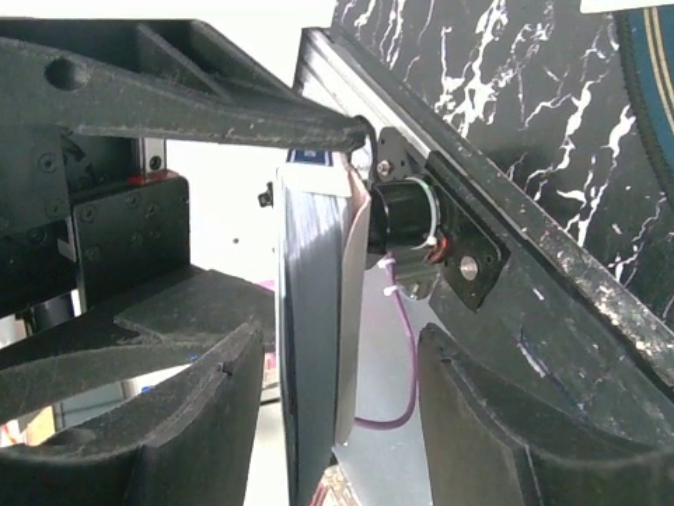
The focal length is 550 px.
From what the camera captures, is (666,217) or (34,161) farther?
(666,217)

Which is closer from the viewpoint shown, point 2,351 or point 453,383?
point 453,383

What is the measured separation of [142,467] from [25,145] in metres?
0.13

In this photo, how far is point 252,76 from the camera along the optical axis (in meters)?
0.17

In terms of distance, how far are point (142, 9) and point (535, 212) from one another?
0.46 metres

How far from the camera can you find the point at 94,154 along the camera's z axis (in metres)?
0.18

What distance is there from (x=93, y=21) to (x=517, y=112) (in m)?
0.31

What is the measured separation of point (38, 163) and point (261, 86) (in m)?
0.07

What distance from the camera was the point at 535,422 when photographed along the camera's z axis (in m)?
0.08

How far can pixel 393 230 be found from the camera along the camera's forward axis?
1.529 feet

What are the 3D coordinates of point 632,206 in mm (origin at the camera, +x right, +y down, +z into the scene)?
(176, -28, 323)

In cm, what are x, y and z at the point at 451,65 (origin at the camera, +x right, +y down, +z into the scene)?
(9.5, -15.4, 45.2)

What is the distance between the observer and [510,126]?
15.85 inches

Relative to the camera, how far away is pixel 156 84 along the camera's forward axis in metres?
0.15

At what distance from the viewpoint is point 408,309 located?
0.56 metres

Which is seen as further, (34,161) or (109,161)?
(109,161)

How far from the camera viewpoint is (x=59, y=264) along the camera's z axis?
7.35 inches

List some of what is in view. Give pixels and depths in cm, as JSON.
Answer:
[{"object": "cards", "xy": [317, 342], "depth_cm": 14.1}]
